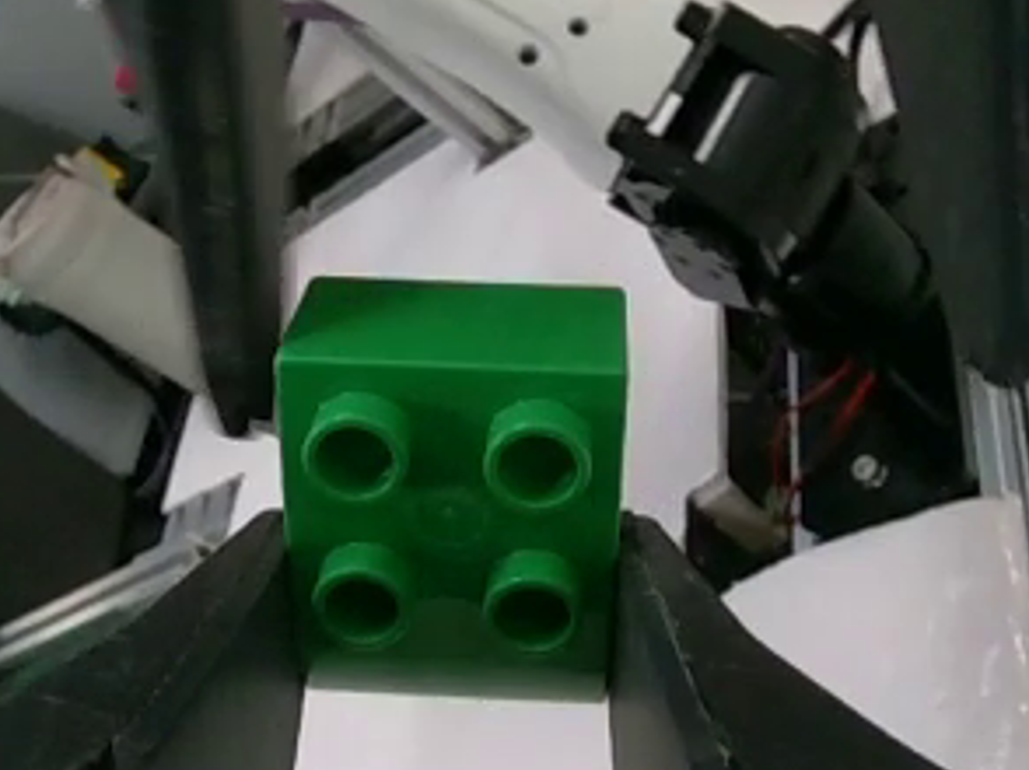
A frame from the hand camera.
Operator: Give your best guess for how wide the small green plastic brick is. Give it in m. Round it. Digits only.
Robot: 0.03
Operator: what is distance of the small green plastic brick to the camera
Give it in m. Round it. Digits only.
Robot: 0.12
